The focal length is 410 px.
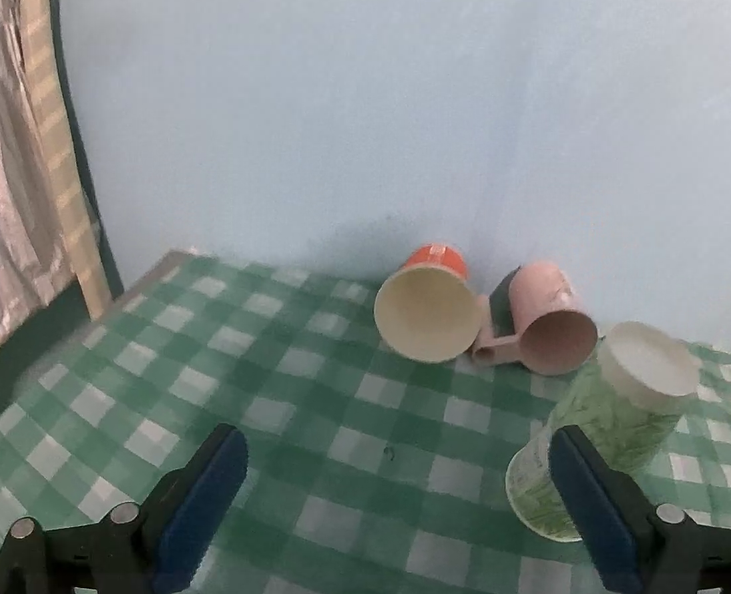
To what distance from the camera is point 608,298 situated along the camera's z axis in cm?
41.2

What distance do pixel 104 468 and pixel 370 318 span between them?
279 millimetres

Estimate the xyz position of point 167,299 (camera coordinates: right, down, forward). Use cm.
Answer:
(-21.1, 0.1, 40.0)

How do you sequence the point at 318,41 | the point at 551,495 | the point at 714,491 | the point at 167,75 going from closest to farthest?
1. the point at 551,495
2. the point at 714,491
3. the point at 318,41
4. the point at 167,75

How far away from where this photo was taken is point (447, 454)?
0.277 meters

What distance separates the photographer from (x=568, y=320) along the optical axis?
1.095ft

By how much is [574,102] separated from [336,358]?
1.059 ft

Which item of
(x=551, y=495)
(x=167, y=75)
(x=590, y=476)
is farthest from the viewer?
(x=167, y=75)

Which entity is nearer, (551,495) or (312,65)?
(551,495)

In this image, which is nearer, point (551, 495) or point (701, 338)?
point (551, 495)

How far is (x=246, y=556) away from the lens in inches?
7.91

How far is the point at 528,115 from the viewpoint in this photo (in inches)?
13.15

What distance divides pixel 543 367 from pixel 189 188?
0.433 meters

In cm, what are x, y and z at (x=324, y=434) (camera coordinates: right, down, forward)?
(-3.0, 9.9, 28.4)

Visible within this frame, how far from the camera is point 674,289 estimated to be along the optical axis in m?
0.384

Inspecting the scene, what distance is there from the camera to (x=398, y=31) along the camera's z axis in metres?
0.317

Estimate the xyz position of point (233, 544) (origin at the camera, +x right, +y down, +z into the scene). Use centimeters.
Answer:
(-8.3, 14.8, 20.6)

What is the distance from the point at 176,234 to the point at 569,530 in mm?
520

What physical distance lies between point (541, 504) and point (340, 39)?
412 millimetres

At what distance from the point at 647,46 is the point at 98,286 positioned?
0.681m

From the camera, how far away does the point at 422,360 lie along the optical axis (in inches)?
14.09

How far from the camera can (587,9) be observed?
0.262m

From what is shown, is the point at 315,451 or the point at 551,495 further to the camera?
the point at 315,451
